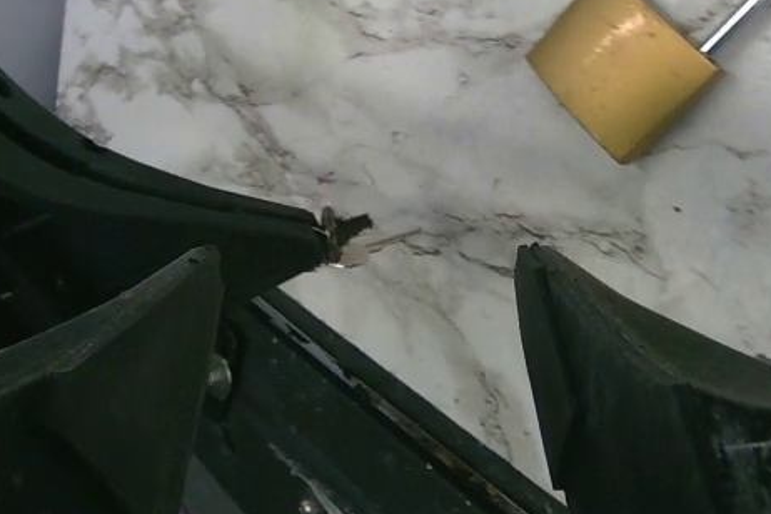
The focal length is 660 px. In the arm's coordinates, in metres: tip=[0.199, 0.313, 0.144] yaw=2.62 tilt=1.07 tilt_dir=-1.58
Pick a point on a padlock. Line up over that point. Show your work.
Padlock: pixel (623, 69)
Where the gripper would land: (616, 226)
Offset right in the image ≈ 0.013 m
Offset up in the image ≈ 0.054 m
Image right, in the arm's axes = (cos(yaw), sin(yaw)) = (cos(2.62), sin(2.62)) = (-0.867, 0.498)
Image up, in the arm's axes = (-sin(yaw), cos(yaw)) = (-0.498, -0.867)
Move = offset right × image right + offset up × image up = 0.013 × (-0.867, 0.498) + 0.054 × (-0.498, -0.867) = (-0.038, -0.040) m
Target = tip + move = (0.199, 0.313) + (-0.038, -0.040) = (0.161, 0.273) m
Distance to move = √((-0.038)² + (-0.040)²) = 0.055 m
Already lined up (within 0.02 m)? 0.055 ≥ 0.02, so no
